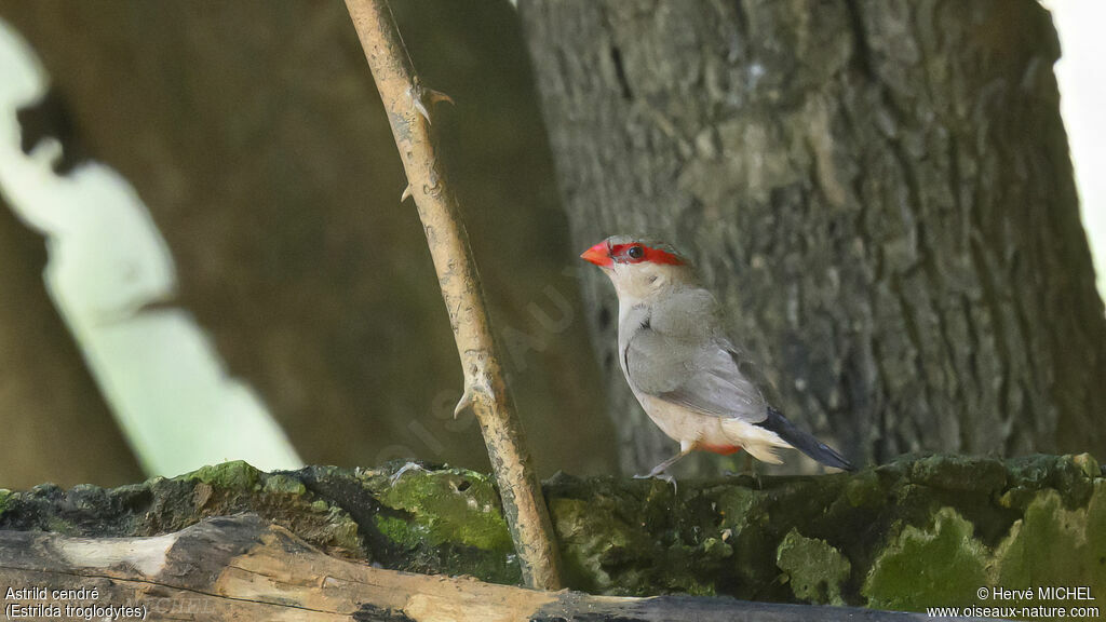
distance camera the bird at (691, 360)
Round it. 0.43 metres from the camera.
